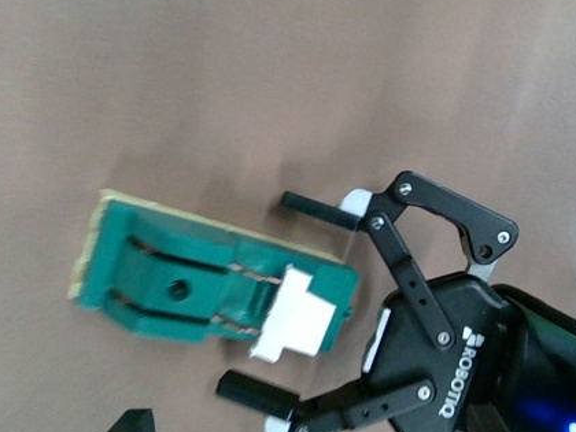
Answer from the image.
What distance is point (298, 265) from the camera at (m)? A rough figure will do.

0.24 meters.

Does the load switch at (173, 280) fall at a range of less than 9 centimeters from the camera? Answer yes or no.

No.

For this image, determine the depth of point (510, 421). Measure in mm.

200 millimeters.

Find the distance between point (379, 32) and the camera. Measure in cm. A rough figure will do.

26 centimeters.

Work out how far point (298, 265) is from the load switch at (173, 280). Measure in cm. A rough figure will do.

6 centimeters.

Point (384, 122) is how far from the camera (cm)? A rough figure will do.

28 centimeters.

